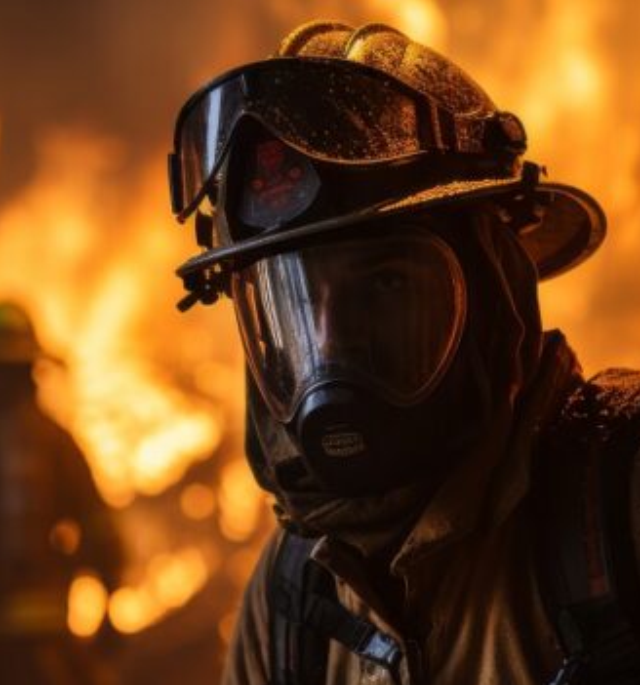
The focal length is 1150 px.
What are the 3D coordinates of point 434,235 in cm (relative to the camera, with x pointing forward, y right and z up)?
(184, 18, 17)

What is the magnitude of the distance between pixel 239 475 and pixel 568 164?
13.3 ft

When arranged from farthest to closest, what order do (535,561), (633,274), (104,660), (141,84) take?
1. (141,84)
2. (633,274)
3. (104,660)
4. (535,561)

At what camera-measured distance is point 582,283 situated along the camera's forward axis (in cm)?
955

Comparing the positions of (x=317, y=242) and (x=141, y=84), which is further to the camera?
(x=141, y=84)

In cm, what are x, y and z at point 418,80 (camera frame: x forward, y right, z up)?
(194, 16, 43)

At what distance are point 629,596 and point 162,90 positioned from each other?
12.4m

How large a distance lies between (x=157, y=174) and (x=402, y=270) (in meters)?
11.3

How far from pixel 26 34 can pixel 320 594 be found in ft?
42.5

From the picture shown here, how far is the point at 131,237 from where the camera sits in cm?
1251

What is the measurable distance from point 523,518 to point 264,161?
710 mm

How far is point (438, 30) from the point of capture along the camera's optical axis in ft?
33.8

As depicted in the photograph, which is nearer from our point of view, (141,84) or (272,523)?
(272,523)

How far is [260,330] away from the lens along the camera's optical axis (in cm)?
192

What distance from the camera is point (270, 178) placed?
189cm

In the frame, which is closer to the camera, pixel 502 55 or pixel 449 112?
pixel 449 112

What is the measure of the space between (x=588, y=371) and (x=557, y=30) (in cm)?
284

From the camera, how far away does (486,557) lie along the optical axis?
5.68 feet

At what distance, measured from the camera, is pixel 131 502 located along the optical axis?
10.5 meters

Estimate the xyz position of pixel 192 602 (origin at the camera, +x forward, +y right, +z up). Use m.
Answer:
(10.14, -1.14, -2.31)

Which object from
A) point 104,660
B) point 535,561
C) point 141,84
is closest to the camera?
point 535,561

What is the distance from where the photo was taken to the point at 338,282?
1825 millimetres

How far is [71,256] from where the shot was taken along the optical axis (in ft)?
41.3
